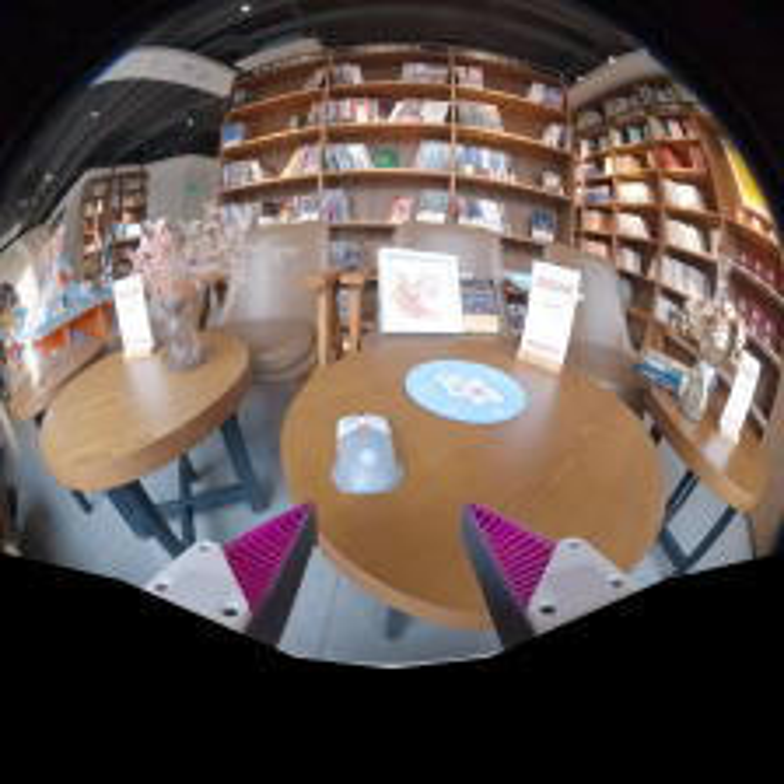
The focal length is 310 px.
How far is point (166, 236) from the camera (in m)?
0.348
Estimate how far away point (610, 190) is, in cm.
211.5
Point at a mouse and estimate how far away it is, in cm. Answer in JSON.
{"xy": [365, 463], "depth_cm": 29.7}
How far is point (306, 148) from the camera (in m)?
1.520
